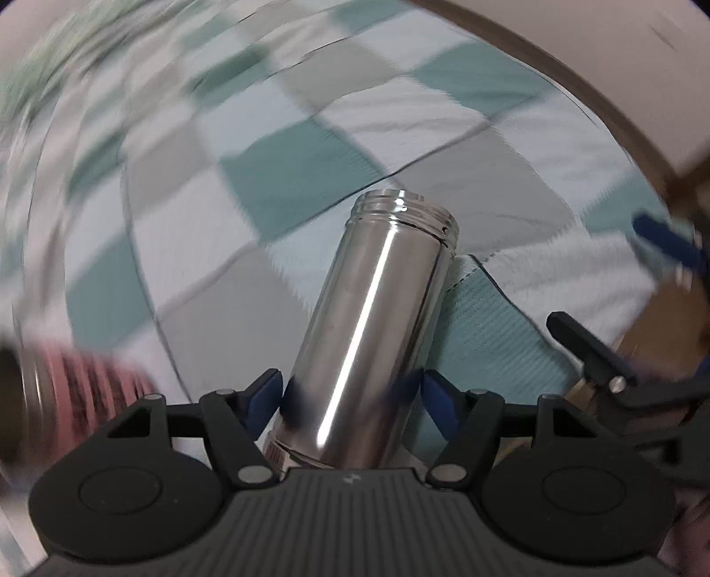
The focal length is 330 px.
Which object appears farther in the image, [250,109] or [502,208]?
[250,109]

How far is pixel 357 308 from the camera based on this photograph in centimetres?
13.0

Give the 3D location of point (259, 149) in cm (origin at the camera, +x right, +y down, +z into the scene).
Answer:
(-7.5, -11.6, 23.7)

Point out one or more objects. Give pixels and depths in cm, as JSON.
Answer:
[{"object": "steel cup", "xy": [373, 320], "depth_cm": 12.8}, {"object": "pink printed can", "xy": [76, 386], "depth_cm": 11.5}]

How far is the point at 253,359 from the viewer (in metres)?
0.183

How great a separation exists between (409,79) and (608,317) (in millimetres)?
243

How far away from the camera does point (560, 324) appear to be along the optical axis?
0.132m

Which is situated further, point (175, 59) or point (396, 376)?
point (175, 59)

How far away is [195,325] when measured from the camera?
0.194 m

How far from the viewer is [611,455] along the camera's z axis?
0.172 feet

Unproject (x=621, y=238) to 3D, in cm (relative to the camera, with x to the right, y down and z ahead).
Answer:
(18.4, -4.0, 17.1)

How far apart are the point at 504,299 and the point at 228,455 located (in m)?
0.161

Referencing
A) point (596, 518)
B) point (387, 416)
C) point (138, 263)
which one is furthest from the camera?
point (138, 263)

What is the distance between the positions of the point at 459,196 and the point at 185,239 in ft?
0.633

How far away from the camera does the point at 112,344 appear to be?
197 mm

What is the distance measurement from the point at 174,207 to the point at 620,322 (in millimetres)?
326

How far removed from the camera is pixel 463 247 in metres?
0.188

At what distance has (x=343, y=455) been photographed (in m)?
0.117
